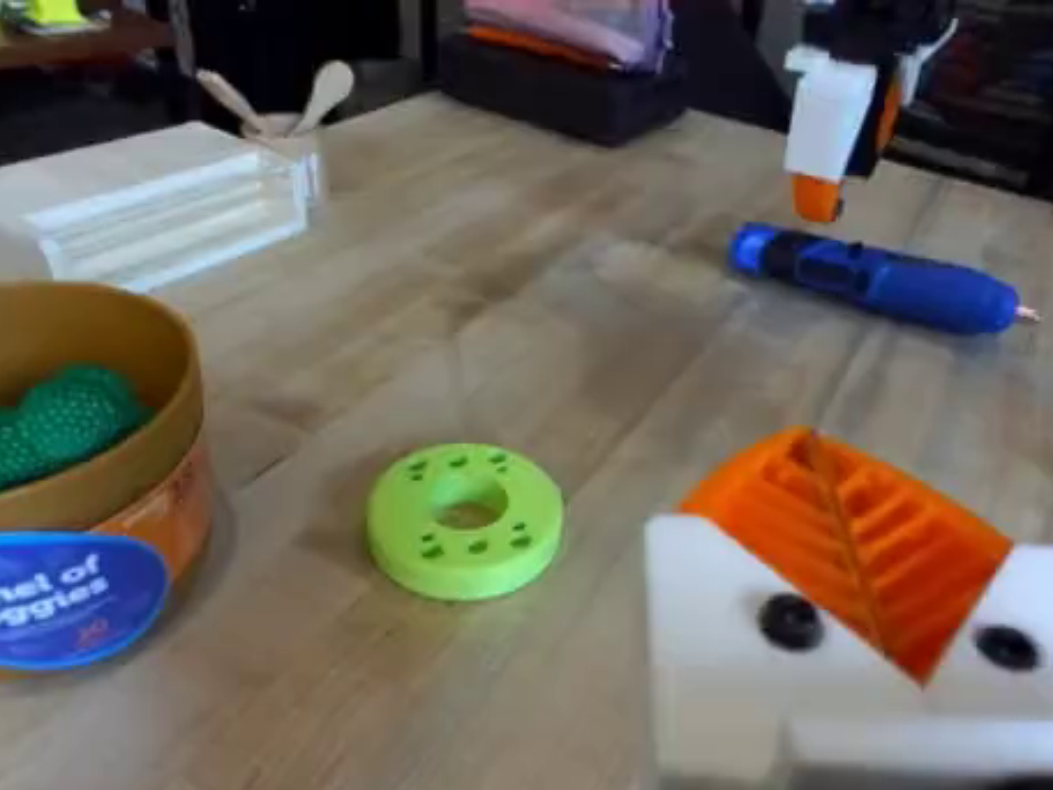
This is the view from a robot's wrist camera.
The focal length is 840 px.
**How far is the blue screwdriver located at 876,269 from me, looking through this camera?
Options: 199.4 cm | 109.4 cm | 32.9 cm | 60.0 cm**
60.0 cm

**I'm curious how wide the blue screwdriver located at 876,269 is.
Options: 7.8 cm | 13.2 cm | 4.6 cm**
4.6 cm

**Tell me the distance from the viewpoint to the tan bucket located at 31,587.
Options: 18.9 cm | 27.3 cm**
27.3 cm

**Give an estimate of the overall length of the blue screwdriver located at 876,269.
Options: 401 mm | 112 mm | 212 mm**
212 mm

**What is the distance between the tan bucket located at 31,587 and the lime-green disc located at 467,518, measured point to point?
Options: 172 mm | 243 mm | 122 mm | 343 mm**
172 mm

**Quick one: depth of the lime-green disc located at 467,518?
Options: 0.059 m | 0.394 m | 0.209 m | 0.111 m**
0.394 m

